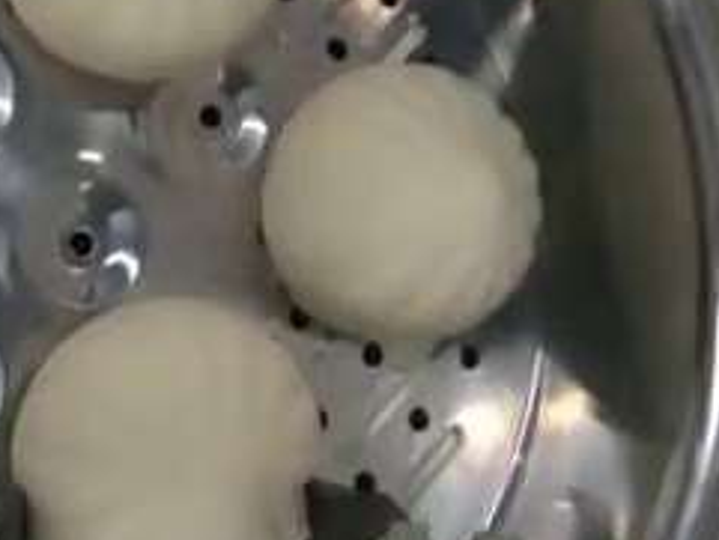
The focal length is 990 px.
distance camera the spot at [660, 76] approx. 26.5 centimeters
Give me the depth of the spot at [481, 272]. approx. 25.6 centimeters
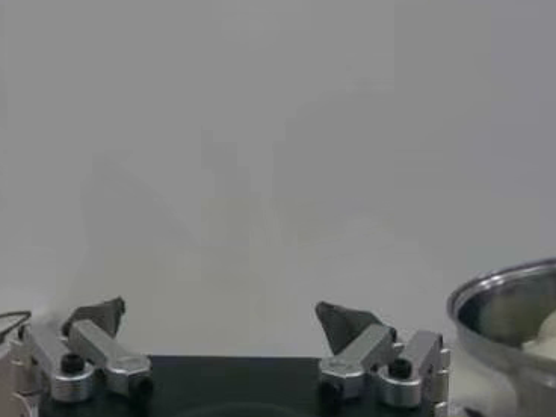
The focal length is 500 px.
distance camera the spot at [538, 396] approx. 32.0 centimeters
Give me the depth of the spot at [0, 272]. approx. 71.4 centimeters
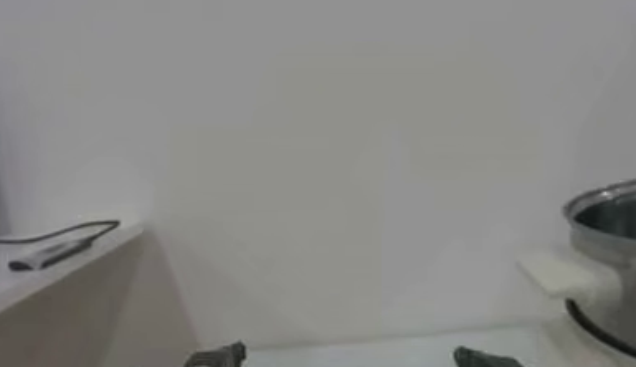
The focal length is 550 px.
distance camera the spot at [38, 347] approx. 81.3 centimeters
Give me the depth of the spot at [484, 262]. approx. 71.7 centimeters
